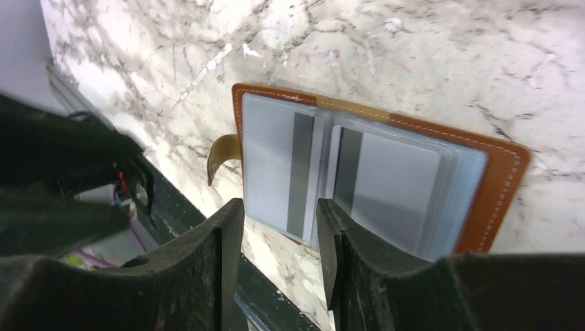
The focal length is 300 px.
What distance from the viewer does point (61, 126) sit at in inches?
4.93

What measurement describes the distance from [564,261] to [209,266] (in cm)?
7.7

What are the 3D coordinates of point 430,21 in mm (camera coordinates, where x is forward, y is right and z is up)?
(122, 56, 60)

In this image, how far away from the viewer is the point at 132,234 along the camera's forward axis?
486 mm

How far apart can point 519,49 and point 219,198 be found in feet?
0.784

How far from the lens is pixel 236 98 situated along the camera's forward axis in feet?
0.644

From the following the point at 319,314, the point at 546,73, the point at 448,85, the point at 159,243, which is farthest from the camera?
the point at 159,243

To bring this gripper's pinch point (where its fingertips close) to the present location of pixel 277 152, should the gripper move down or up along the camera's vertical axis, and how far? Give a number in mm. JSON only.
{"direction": "up", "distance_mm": 28}

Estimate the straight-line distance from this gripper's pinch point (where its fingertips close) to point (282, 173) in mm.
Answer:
45

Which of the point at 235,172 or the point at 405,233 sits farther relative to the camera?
the point at 235,172

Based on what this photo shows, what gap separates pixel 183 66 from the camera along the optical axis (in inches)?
9.91

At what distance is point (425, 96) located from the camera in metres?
0.132

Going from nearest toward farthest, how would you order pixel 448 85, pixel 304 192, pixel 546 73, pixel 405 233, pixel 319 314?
pixel 546 73
pixel 448 85
pixel 405 233
pixel 304 192
pixel 319 314

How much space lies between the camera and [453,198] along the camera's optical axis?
12.8cm

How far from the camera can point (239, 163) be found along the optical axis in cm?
23.9

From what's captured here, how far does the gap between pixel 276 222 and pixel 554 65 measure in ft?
0.549

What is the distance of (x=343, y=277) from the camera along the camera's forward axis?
3.35 inches

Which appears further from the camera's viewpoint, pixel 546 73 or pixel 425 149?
pixel 425 149

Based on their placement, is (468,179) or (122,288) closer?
(122,288)

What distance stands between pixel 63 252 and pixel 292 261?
0.148m

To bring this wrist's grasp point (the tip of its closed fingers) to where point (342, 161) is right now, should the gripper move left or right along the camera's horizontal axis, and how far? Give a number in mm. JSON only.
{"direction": "right", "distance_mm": 32}

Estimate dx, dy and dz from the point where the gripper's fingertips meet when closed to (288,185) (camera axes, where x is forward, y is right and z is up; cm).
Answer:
(4.3, 0.2, 0.7)

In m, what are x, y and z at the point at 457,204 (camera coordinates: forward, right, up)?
(0.128, 0.070, -0.016)

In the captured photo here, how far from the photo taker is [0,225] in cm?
10.4

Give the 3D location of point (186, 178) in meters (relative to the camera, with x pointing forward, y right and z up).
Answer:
(0.309, -0.112, -0.012)

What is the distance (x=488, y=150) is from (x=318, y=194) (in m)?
0.089

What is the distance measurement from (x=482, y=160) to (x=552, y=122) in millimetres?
25
